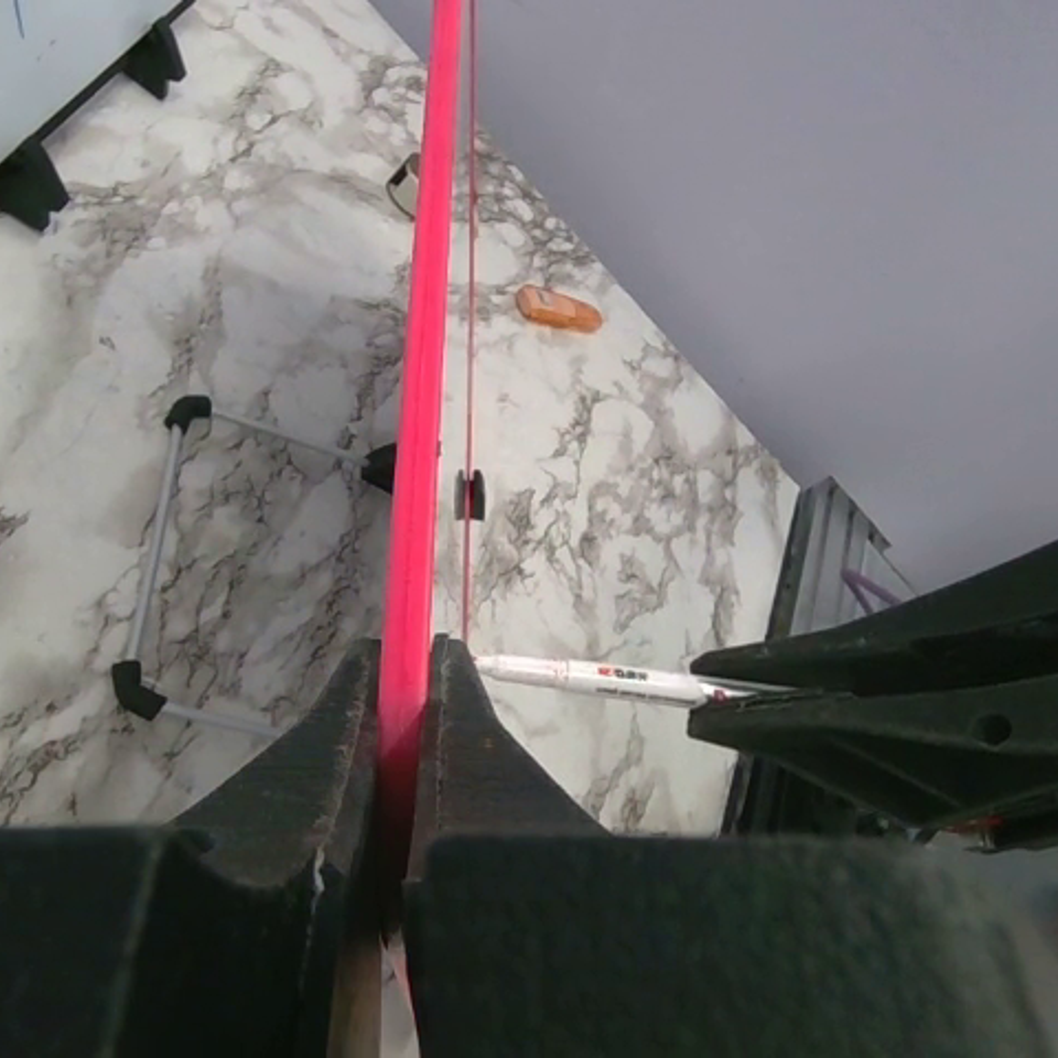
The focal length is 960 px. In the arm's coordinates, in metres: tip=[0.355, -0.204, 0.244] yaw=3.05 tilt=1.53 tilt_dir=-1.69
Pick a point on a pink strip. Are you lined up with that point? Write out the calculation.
Pink strip: at (417, 435)
Going straight down, the gripper lands at: (2, 957)
Gap right in the picture ~ -0.019 m (as if seen from straight overhead; perspective puts the point's pixel right of the landing spot)
Gap up in the picture ~ 0.016 m
Picture right, in the arm's axes = (cos(yaw), sin(yaw)) = (cos(3.05), sin(3.05)) = (-0.996, 0.091)
Picture up, in the arm's axes = (-sin(yaw), cos(yaw)) = (-0.091, -0.996)
Move = gap right * picture right + gap up * picture up = -0.019 * (-0.996, 0.091) + 0.016 * (-0.091, -0.996) = (0.017, -0.018) m
Target = tip + move = (0.355, -0.204) + (0.017, -0.018) = (0.372, -0.222) m
Distance to move = sqrt(0.017**2 + (-0.018)**2) = 0.025 m
Lined up (within 0.02 m)? 0.025 >= 0.02, so no
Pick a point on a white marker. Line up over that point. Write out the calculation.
White marker: at (613, 682)
Going straight down, the gripper lands at: (2, 957)
Gap right in the picture ~ 0.113 m
Gap up in the picture ~ 0.061 m
Picture right, in the arm's axes = (cos(yaw), sin(yaw)) = (cos(3.05), sin(3.05)) = (-0.996, 0.091)
Picture up, in the arm's axes = (-sin(yaw), cos(yaw)) = (-0.091, -0.996)
Move = gap right * picture right + gap up * picture up = 0.113 * (-0.996, 0.091) + 0.061 * (-0.091, -0.996) = (-0.118, -0.050) m
Target = tip + move = (0.355, -0.204) + (-0.118, -0.050) = (0.237, -0.254) m
Distance to move = sqrt((-0.118)**2 + (-0.050)**2) = 0.128 m
Already lined up (within 0.02 m)? 0.128 >= 0.02, so no
